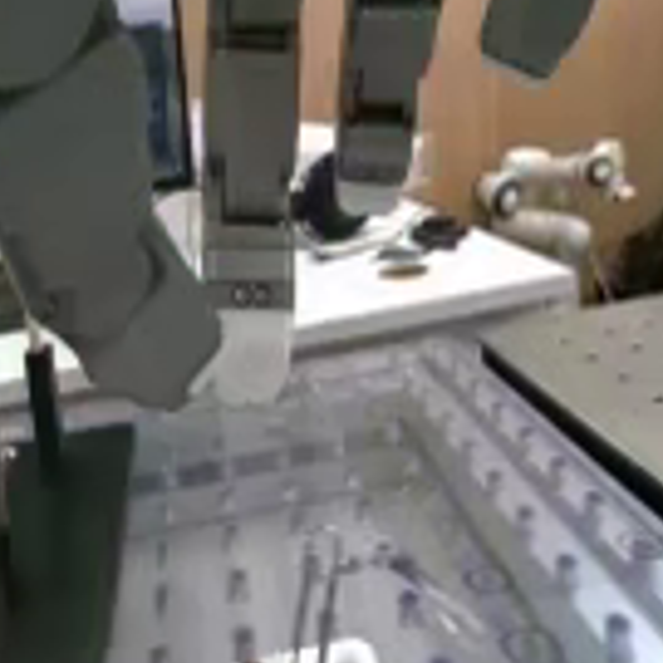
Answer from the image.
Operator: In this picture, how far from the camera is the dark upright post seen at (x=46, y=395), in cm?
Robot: 27.5 cm
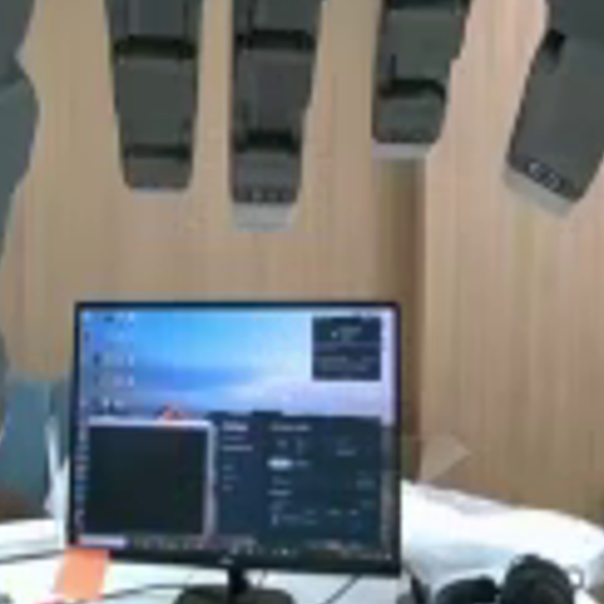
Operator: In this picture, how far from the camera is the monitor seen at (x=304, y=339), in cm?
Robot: 109.0 cm
